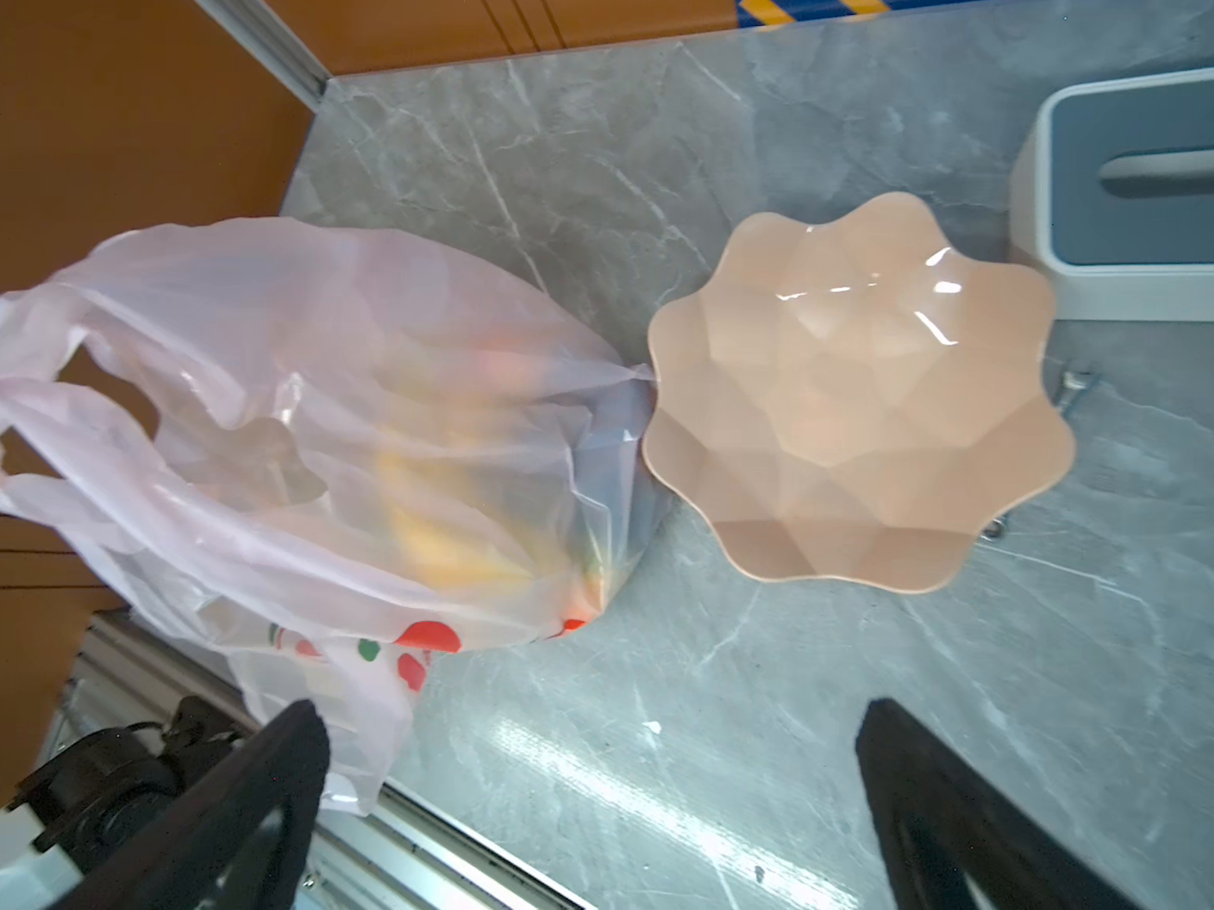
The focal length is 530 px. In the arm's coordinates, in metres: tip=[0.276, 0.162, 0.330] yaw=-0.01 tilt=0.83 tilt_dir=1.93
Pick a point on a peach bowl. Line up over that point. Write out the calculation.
Peach bowl: at (857, 395)
Spot straight below the gripper: (755, 626)
Offset right in the picture ≈ 0.086 m
Offset up in the picture ≈ 0.152 m
Picture right, in the arm's axes = (cos(yaw), sin(yaw)) = (cos(-0.01), sin(-0.01)) = (1.000, -0.010)
Picture up, in the arm's axes = (-sin(yaw), cos(yaw)) = (0.010, 1.000)
Move = offset right × picture right + offset up × picture up = 0.086 × (1.000, -0.010) + 0.152 × (0.010, 1.000) = (0.088, 0.151) m
Goal = tip + move = (0.276, 0.162) + (0.088, 0.151) = (0.364, 0.313) m
Length of the move = √(0.088² + 0.151²) = 0.175 m
Lined up to begin with (within 0.02 m)? 0.175 ≥ 0.02, so no
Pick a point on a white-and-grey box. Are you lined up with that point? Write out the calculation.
White-and-grey box: at (1197, 192)
Spot straight below the gripper: (755, 626)
Offset right in the picture ≈ 0.270 m
Offset up in the picture ≈ 0.225 m
Picture right, in the arm's axes = (cos(yaw), sin(yaw)) = (cos(-0.01), sin(-0.01)) = (1.000, -0.010)
Picture up, in the arm's axes = (-sin(yaw), cos(yaw)) = (0.010, 1.000)
Move = offset right × picture right + offset up × picture up = 0.270 × (1.000, -0.010) + 0.225 × (0.010, 1.000) = (0.272, 0.222) m
Goal = tip + move = (0.276, 0.162) + (0.272, 0.222) = (0.548, 0.384) m
Length of the move = √(0.272² + 0.222²) = 0.351 m
Lined up (within 0.02 m)? 0.351 ≥ 0.02, so no
